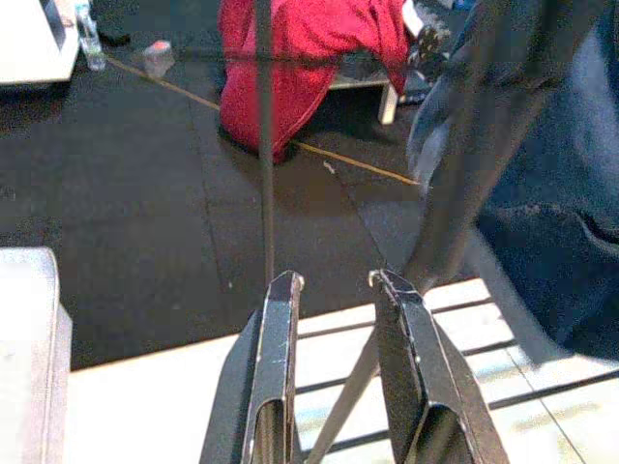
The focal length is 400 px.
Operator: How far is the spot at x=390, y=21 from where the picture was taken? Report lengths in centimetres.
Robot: 117.9
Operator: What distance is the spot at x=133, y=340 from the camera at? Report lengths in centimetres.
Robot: 88.0
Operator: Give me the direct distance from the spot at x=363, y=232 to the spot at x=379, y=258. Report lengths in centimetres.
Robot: 10.7
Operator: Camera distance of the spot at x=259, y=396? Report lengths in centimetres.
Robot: 6.8
